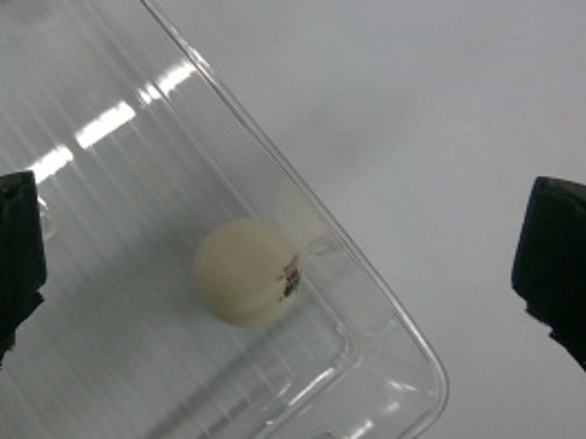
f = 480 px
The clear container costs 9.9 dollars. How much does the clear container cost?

9.9 dollars

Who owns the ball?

Can't tell from the photo

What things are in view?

A white ball, a clear plastic tray, two dark gripper fingers and a pale surface

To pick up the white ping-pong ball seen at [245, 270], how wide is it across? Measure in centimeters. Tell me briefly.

Probably around 3.7 cm.

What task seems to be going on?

Probably picking up or placing a ball

